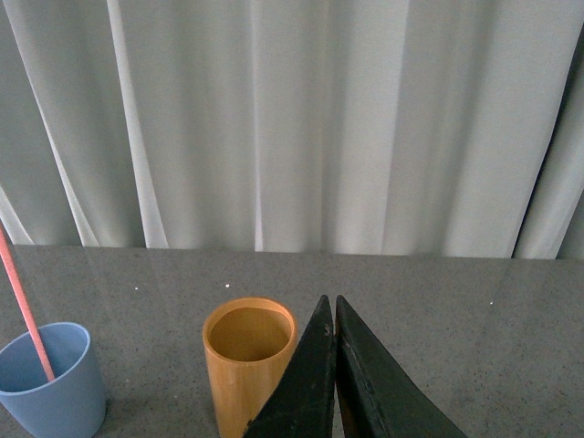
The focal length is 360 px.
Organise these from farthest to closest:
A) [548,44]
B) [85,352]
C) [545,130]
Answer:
[545,130], [548,44], [85,352]

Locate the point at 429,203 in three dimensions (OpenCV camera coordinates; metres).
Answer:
(0.230, -0.035, 0.609)

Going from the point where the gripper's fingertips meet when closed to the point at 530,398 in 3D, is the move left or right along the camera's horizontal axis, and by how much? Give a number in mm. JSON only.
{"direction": "right", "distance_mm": 255}

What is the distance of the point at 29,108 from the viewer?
56.0 cm

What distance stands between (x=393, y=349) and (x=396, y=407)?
42.8 centimetres

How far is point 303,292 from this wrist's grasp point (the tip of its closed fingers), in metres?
0.46

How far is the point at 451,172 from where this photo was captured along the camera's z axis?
0.58m

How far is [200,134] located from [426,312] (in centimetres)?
43.2

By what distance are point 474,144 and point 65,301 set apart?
0.66m

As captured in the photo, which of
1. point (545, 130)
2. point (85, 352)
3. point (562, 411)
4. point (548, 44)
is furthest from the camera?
point (545, 130)

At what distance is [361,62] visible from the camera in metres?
0.49

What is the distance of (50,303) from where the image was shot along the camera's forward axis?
1.753 ft

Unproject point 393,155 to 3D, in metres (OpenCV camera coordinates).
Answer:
(0.150, -0.101, 0.539)

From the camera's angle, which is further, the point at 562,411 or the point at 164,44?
the point at 164,44

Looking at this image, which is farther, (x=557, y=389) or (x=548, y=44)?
(x=548, y=44)

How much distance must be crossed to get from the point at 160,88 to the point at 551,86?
21.40 inches

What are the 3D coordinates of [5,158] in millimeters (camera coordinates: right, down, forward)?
(-472, -107, 590)

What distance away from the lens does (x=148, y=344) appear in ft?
1.52

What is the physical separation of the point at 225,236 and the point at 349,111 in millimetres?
317

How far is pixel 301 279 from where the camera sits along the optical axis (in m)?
0.58

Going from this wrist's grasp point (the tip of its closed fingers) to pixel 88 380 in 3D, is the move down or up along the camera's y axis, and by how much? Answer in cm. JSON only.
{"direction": "down", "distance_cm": 12.0}

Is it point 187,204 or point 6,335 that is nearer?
point 6,335

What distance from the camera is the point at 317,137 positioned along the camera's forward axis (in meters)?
0.56

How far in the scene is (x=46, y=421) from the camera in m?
0.31

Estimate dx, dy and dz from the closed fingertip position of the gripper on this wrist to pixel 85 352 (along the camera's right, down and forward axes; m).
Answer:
(-0.191, 0.092, 0.218)

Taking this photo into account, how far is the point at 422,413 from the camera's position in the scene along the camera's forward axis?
2.39 inches

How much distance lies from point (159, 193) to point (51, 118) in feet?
0.60
